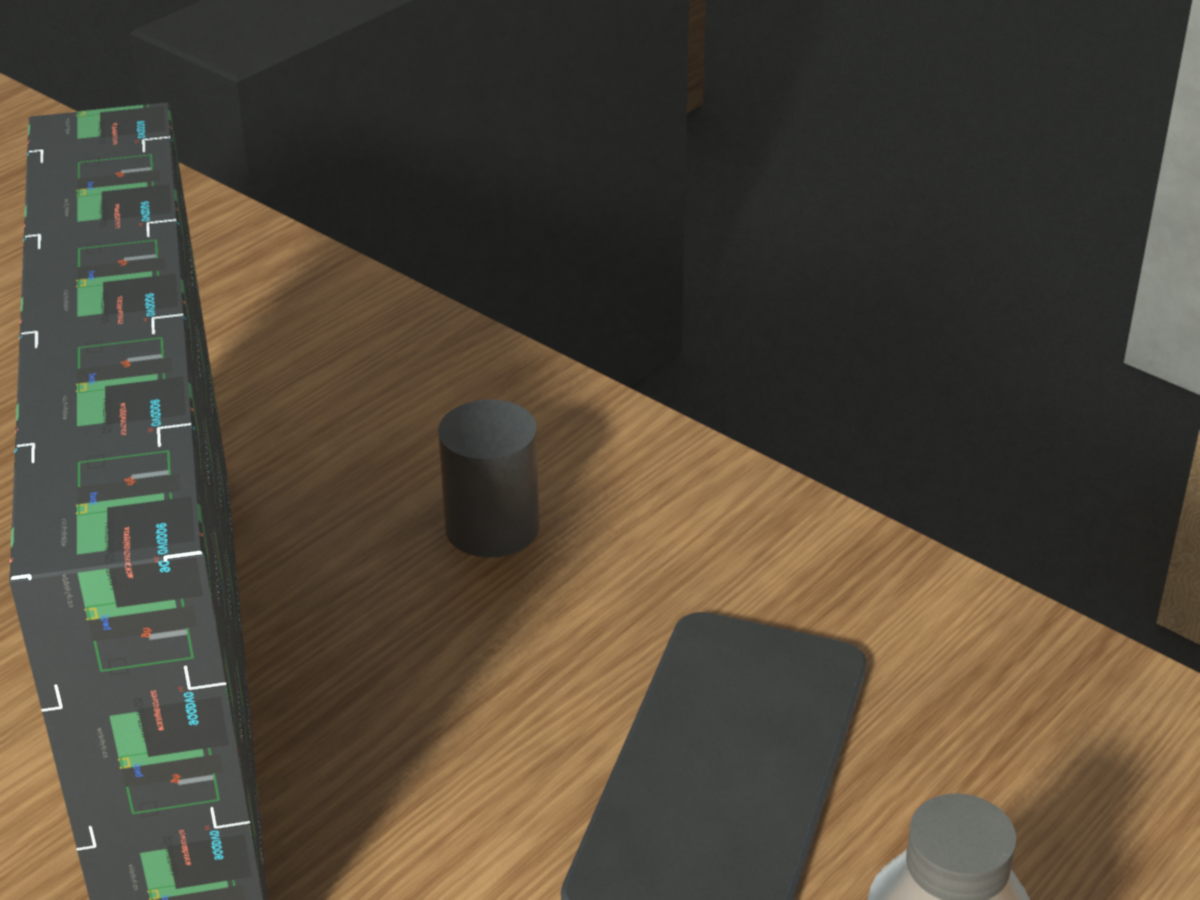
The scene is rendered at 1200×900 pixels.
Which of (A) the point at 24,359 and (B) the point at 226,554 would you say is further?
(B) the point at 226,554

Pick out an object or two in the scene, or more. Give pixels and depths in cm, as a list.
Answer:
- cylinder (489, 477): 80.8 cm

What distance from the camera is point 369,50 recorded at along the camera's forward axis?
1899 mm

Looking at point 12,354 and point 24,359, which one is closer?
point 24,359

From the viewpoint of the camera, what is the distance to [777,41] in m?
3.266

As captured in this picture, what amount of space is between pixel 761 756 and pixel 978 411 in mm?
1786

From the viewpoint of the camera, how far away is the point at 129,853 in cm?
62.0

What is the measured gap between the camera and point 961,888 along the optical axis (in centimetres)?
56.1

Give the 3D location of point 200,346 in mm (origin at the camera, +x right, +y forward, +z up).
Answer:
(-150, 749, 39)

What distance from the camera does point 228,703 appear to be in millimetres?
590

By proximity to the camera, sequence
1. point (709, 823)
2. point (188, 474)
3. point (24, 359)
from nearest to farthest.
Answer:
1. point (188, 474)
2. point (24, 359)
3. point (709, 823)

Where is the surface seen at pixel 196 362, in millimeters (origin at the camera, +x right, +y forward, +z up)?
(-139, 688, 30)

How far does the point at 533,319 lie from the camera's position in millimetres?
2284

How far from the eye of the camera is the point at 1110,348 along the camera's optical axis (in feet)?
8.427

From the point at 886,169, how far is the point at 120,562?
2.487 metres

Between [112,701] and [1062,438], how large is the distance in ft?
6.466

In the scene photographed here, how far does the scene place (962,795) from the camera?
0.580 meters

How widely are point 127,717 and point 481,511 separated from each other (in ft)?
0.840
